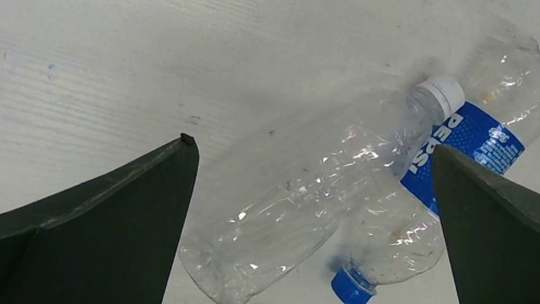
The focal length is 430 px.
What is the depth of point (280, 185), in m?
0.306
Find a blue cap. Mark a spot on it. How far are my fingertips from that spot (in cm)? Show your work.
Where the fingertips would meet: at (312, 151), depth ≈ 14.9 cm
Blue cap: at (352, 288), depth ≈ 30.9 cm
Forward = object depth − fingertip depth = 30.9 − 14.9 = 16.0 cm
Right of the fingertips ≈ 2.4 cm
Down from the fingertips ≈ 11.7 cm
Total distance = √(forward² + right² + down²) = √(16.0² + 2.4² + 11.7²) = 20.0 cm
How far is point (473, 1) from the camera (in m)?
0.327
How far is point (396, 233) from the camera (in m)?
0.349
